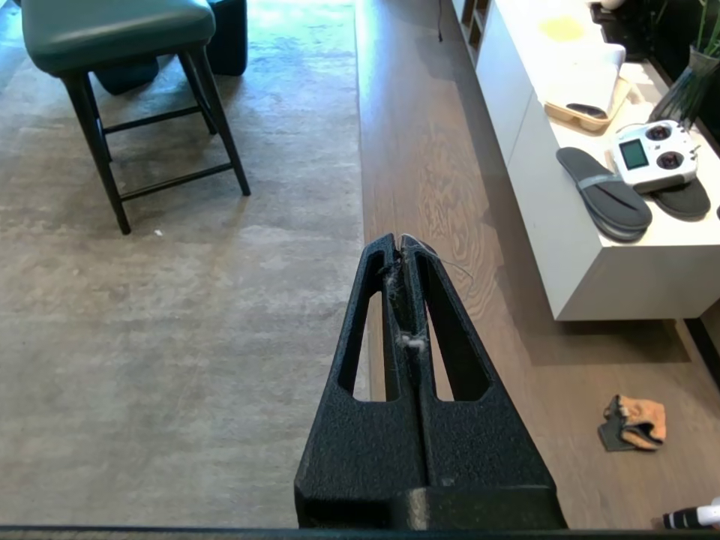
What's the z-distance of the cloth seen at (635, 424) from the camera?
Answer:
Somewhere near 113cm.
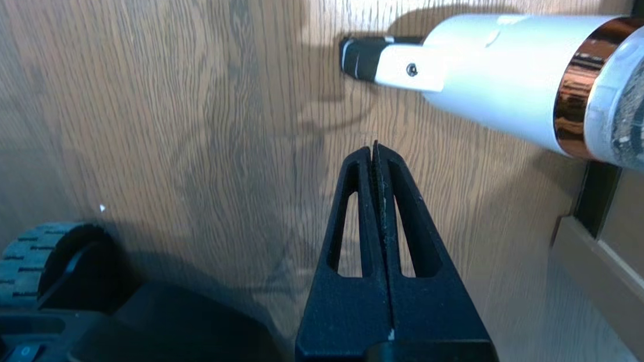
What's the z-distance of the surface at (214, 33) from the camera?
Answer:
Somewhere near 38cm.
